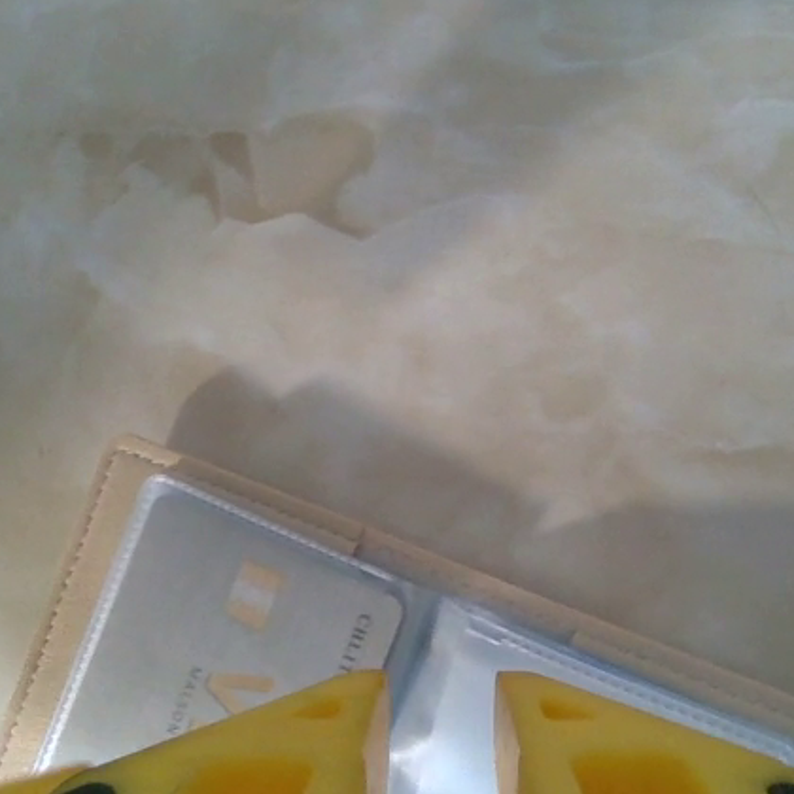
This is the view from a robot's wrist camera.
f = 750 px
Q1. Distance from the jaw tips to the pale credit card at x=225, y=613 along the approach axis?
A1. 4.2 cm

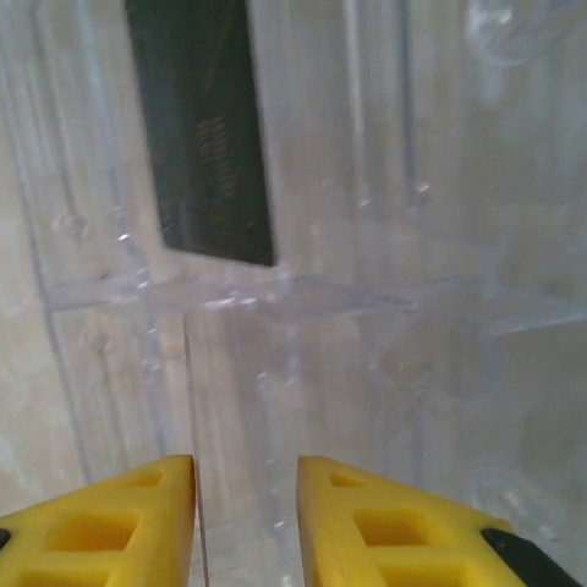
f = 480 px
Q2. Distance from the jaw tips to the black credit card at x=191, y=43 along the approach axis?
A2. 3.2 cm

